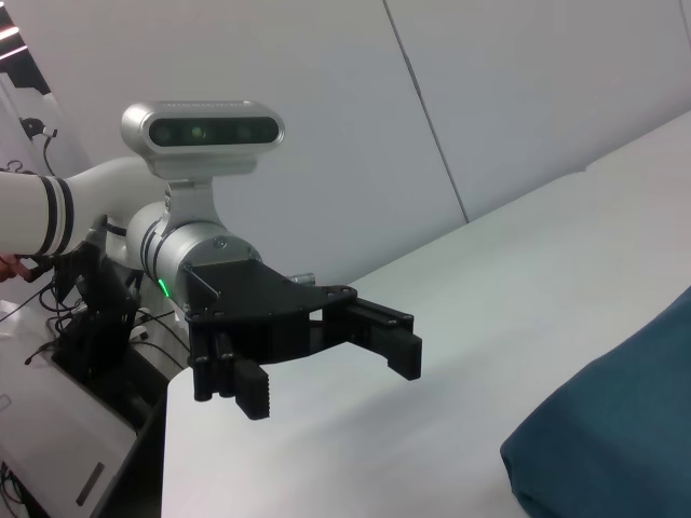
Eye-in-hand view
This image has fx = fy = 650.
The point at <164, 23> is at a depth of 743 millimeters.
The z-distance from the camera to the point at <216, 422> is 648 millimeters.
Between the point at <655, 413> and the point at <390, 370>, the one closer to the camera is the point at <655, 413>.
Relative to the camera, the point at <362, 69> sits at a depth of 808 millimeters.
